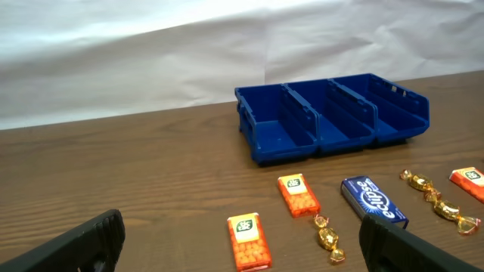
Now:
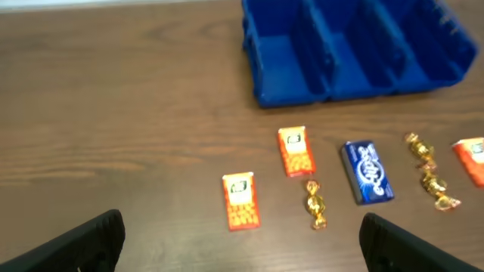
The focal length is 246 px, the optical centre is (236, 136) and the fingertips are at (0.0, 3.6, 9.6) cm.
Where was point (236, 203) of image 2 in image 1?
[243, 241]
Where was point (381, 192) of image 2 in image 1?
[392, 215]
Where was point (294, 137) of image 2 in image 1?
[294, 182]
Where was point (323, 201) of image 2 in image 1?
[334, 232]
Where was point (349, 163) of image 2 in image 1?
[351, 196]
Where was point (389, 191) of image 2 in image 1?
[400, 214]
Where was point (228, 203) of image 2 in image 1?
[234, 243]
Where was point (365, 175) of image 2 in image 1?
[370, 203]
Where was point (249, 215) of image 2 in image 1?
[258, 253]
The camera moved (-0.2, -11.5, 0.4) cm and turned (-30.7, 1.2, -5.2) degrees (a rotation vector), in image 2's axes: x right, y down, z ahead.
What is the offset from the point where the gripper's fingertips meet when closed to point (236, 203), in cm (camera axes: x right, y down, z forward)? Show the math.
In image 1: (243, 241)
Lens distortion: small
With the camera's turn undone = (243, 241) rotated by (30.7, -1.2, 5.2) degrees = (234, 103)
Shift in y = 103 − 203 = -100 px
Pixels from centre = 103 − 136 = -33 px
Depth = (focal length × move down − pixels from centre × move ahead) / shift = (246 × (-11.5) − (-33) × 0.4) / (-100) = (-2829 − (-13.2)) / (-100) = -2815.8 / (-100) = 28.2 cm
Right of the camera = (x − centre x) × depth / focal length = (236 − 236) × 28.2 / 246 = 0.0 cm
Down from the camera = (y − centre y) × depth / focal length = (203 − 136) × 28.2 / 246 = 7.7 cm
Offset = (right, down, depth) − fingertips = (0.0, 7.7, 28.2) − (0.0, 3.6, 9.6) = (0.0, 4.1, 18.6) cm
Would the fingertips close on that exact spot? no
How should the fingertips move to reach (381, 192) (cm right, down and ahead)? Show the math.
In image 1: (392, 215)
Lens distortion: small
With the camera's turn undone = (392, 215) rotated by (30.7, -1.2, 5.2) degrees = (378, 93)
Shift in y = 93 − 192 = -99 px
Pixels from centre = 93 − 136 = -43 px
Depth = (focal length × move down − pixels from centre × move ahead) / shift = (246 × (-11.5) − (-43) × 0.4) / (-99) = (-2829 − (-17.2)) / (-99) = -2811.8 / (-99) = 28.4 cm
Right of the camera ≈ 16.9 cm
Down from the camera ≈ 6.5 cm
Offset = (right, down, depth) − fingertips = (16.9, 6.5, 28.4) − (0.0, 3.6, 9.6) = (16.9, 2.9, 18.8) cm
Would the fingertips close on that exact spot? no
